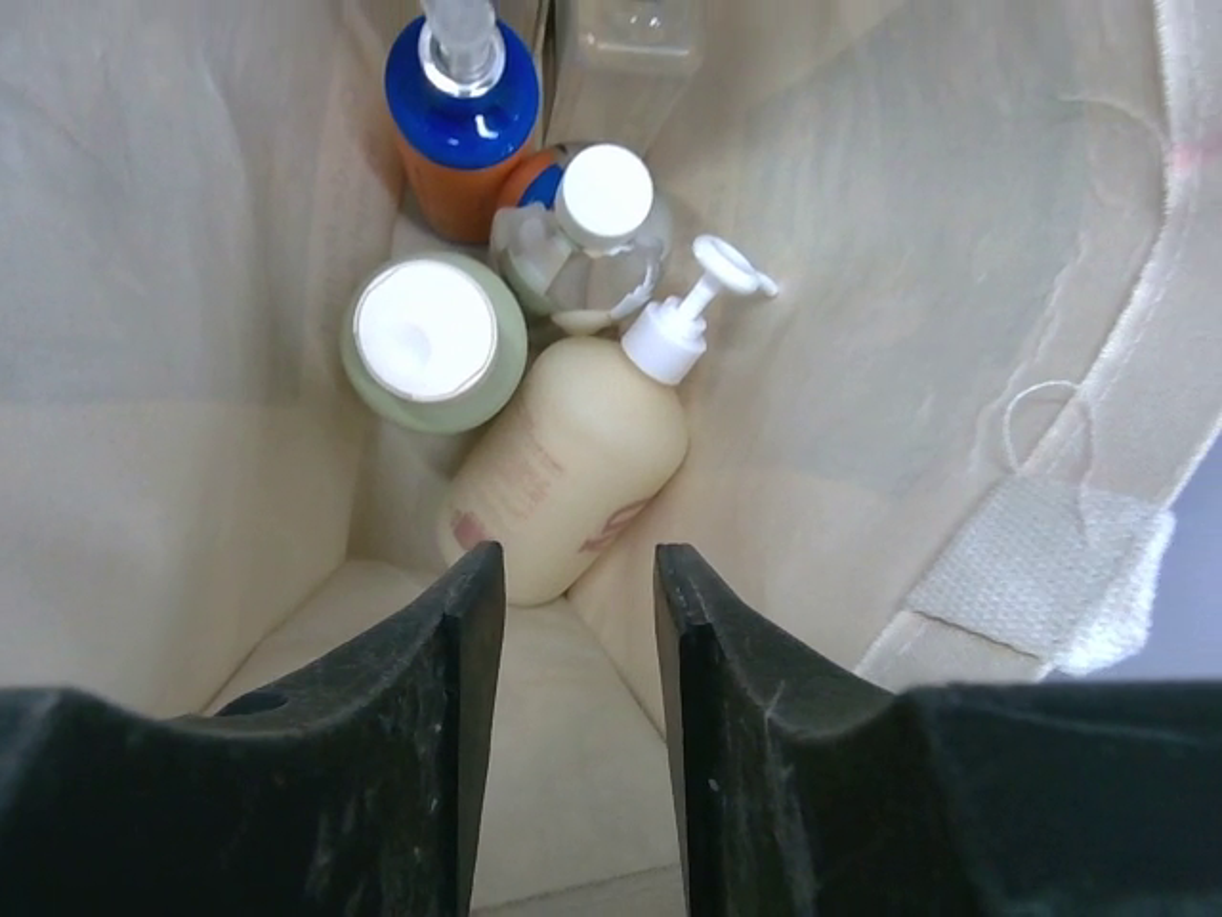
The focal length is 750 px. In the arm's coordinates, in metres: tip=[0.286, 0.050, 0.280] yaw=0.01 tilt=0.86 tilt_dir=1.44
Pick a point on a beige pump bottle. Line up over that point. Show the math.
Beige pump bottle: at (587, 440)
Where the gripper would land: (526, 492)
Error right in the image ≈ 0.023 m
Error up in the image ≈ 0.022 m
Image right, in the arm's axes = (cos(yaw), sin(yaw)) = (cos(0.01), sin(0.01)) = (1.000, 0.010)
Image up, in the arm's axes = (-sin(yaw), cos(yaw)) = (-0.010, 1.000)
Move = error right * image right + error up * image up = 0.023 * (1.000, 0.010) + 0.022 * (-0.010, 1.000) = (0.023, 0.022) m
Target = tip + move = (0.286, 0.050) + (0.023, 0.022) = (0.309, 0.072) m
Distance to move = sqrt(0.023^2 + 0.022^2) = 0.032 m
Lined up before moving (within 0.02 m)? 0.032 >= 0.02, so no
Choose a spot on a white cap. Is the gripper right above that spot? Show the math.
White cap: at (663, 342)
Where the gripper would land: (526, 492)
Error right in the image ≈ 0.054 m
Error up in the image ≈ 0.060 m
Image right, in the arm's axes = (cos(yaw), sin(yaw)) = (cos(0.01), sin(0.01)) = (1.000, 0.010)
Image up, in the arm's axes = (-sin(yaw), cos(yaw)) = (-0.010, 1.000)
Move = error right * image right + error up * image up = 0.054 * (1.000, 0.010) + 0.060 * (-0.010, 1.000) = (0.053, 0.061) m
Target = tip + move = (0.286, 0.050) + (0.053, 0.061) = (0.339, 0.111) m
Distance to move = sqrt(0.053^2 + 0.061^2) = 0.081 m
Lined up (within 0.02 m)? 0.081 >= 0.02, so no
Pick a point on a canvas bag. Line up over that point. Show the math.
Canvas bag: at (974, 186)
Where the gripper would land: (526, 492)
Error right in the image ≈ 0.122 m
Error up in the image ≈ 0.096 m
Image right, in the arm's axes = (cos(yaw), sin(yaw)) = (cos(0.01), sin(0.01)) = (1.000, 0.010)
Image up, in the arm's axes = (-sin(yaw), cos(yaw)) = (-0.010, 1.000)
Move = error right * image right + error up * image up = 0.122 * (1.000, 0.010) + 0.096 * (-0.010, 1.000) = (0.121, 0.097) m
Target = tip + move = (0.286, 0.050) + (0.121, 0.097) = (0.407, 0.147) m
Distance to move = sqrt(0.121^2 + 0.097^2) = 0.155 m
Lined up before moving (within 0.02 m)? 0.155 >= 0.02, so no
